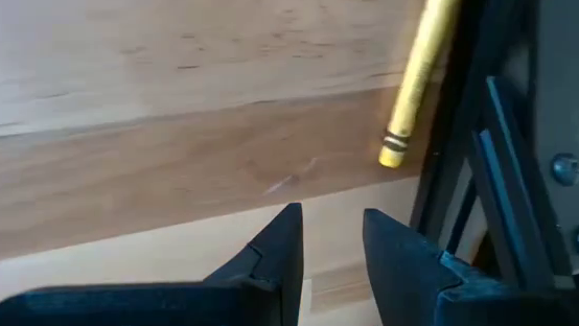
### What's the camera depth reading for the wooden table seen at 126,111 (m)? Use a full sentence.
From where the picture was taken, the wooden table seen at 126,111 is about 0.099m away.

### What's the camera depth reading for the surface at 321,283 (m)? Use a full sentence.
From where the picture was taken, the surface at 321,283 is about 0.174m away.

### What's the camera depth reading for the surface at 171,229 (m)? Use a full sentence.
From where the picture was taken, the surface at 171,229 is about 0.129m away.

### What's the camera depth reading for the surface at 504,56 (m)? Use a full sentence.
From where the picture was taken, the surface at 504,56 is about 0.100m away.

### What's the camera depth reading for the surface at 283,191 (m)? Use a full sentence.
From where the picture was taken, the surface at 283,191 is about 0.131m away.

